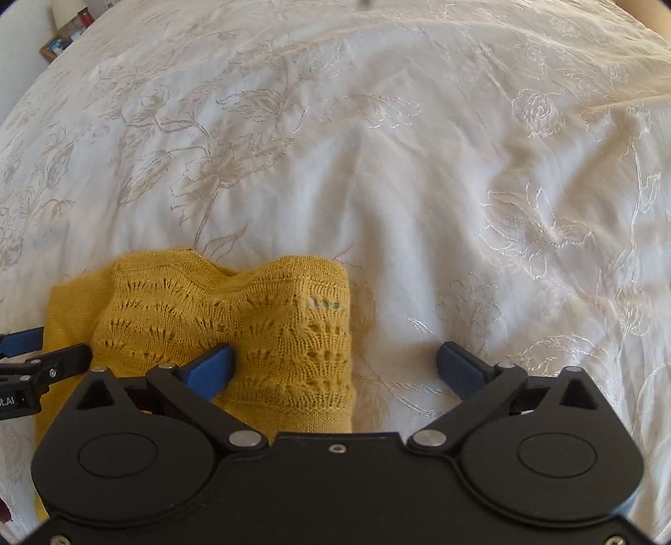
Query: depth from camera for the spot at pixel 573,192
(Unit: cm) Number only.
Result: 16
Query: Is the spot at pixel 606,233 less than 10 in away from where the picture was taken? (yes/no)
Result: Yes.
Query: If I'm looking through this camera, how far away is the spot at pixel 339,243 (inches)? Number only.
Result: 6
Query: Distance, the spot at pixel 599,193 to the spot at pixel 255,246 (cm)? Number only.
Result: 23
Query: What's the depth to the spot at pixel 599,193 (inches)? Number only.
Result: 6
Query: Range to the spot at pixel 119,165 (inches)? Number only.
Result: 9
